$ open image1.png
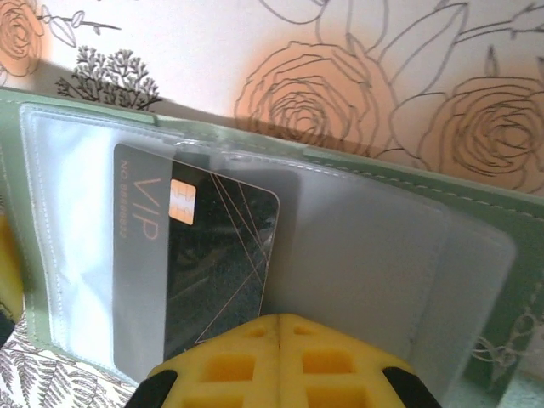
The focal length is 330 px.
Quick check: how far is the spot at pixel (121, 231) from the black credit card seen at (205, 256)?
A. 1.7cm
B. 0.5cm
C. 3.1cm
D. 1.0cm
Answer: C.
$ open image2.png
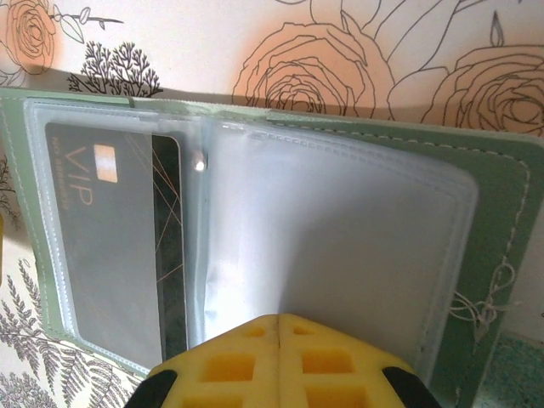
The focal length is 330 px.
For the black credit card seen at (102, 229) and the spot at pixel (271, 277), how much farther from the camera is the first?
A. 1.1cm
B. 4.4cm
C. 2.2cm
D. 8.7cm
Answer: C.
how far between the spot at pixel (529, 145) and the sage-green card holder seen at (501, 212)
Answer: 1.4cm
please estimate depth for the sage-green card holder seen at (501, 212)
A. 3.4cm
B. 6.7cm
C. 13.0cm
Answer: B.
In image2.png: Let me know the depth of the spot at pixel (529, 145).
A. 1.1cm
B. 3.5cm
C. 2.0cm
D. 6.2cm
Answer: D.
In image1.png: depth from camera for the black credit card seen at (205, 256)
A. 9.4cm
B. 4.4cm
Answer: A.
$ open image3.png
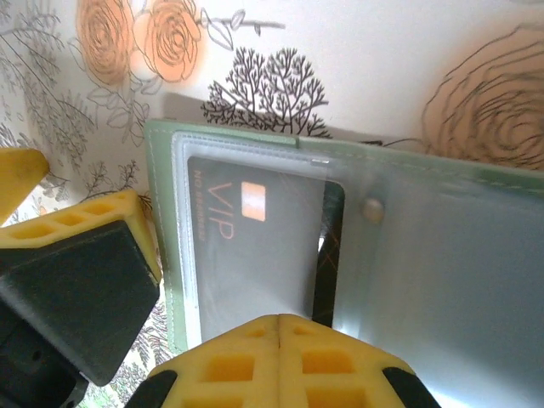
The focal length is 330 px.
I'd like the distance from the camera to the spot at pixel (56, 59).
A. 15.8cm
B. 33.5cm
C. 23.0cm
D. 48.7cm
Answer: A.
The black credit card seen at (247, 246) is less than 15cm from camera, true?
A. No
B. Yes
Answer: B.
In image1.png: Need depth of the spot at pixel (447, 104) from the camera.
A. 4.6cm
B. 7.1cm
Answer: B.
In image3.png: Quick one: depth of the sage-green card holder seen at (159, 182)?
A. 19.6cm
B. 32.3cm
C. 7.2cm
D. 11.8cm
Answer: D.
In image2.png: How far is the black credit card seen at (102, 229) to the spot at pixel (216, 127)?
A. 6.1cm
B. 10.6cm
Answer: A.
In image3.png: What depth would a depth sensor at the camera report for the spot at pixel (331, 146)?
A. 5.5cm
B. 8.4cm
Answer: B.
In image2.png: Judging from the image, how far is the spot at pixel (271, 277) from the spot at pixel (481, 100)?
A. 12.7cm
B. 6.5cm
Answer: B.
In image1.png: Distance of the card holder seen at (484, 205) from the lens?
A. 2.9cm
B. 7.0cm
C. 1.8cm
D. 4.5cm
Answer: B.
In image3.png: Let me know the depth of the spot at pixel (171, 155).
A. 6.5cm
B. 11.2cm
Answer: B.
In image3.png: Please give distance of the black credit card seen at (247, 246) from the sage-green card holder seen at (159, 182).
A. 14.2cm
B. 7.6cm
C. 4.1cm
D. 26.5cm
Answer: C.
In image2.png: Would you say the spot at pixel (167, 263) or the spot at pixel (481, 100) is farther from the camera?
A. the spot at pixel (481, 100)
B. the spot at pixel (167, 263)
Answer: B.
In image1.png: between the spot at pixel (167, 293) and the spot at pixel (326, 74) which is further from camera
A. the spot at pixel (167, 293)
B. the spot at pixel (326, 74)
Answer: A.
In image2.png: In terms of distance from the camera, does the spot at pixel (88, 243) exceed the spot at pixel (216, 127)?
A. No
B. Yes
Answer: B.
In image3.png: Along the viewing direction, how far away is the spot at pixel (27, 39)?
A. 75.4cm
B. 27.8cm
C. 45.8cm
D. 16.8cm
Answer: D.
